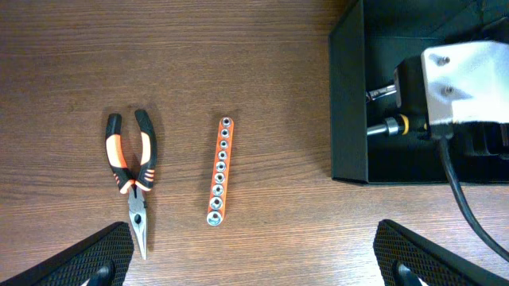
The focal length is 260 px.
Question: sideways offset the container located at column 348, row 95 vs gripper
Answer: That's 0.096 m to the right.

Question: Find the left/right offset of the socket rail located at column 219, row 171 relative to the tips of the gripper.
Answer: 0.038 m to the left, approximately.

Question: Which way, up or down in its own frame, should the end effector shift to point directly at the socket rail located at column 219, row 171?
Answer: Shift down.

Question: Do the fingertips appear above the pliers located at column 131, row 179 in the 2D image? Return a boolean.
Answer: False.

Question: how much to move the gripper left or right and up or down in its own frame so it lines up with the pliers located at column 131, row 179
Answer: Move 0.137 m to the left and 0.090 m down.

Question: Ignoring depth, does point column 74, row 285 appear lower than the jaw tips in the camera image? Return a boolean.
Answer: True.

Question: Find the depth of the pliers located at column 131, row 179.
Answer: 0.286 m, roughly.

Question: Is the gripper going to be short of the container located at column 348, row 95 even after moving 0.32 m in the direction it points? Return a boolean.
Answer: false

